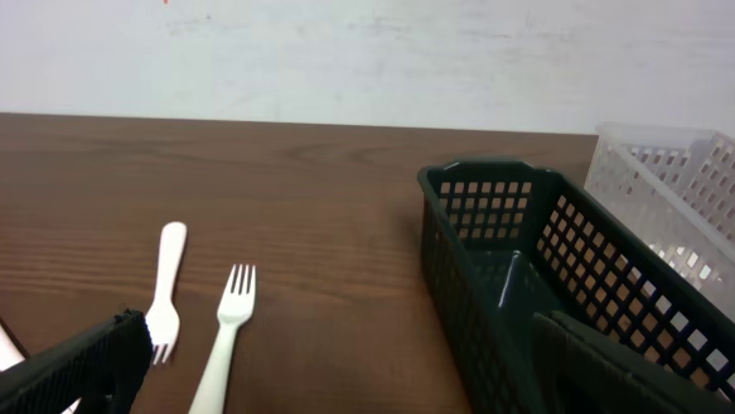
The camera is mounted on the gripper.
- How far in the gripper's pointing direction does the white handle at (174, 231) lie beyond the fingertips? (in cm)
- ~25.3 centimetres
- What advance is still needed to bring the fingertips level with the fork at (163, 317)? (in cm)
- ~15.2 centimetres
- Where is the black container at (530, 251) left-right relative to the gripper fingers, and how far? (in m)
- right by 0.176 metres
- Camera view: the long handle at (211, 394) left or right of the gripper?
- left
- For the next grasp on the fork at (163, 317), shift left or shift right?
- left
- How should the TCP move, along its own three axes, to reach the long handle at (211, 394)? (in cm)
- left by 7.5 centimetres, down by 14.9 centimetres, forward by 9.6 centimetres
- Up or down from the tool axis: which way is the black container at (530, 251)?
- down
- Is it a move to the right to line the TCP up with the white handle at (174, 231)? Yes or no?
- no
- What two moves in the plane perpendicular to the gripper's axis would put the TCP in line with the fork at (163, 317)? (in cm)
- left by 12.4 centimetres, down by 14.2 centimetres
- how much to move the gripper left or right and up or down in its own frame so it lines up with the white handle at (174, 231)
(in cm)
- left by 15.0 centimetres, down by 13.2 centimetres
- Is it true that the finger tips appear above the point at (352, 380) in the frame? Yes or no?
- yes
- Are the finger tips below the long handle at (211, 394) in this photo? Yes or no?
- no
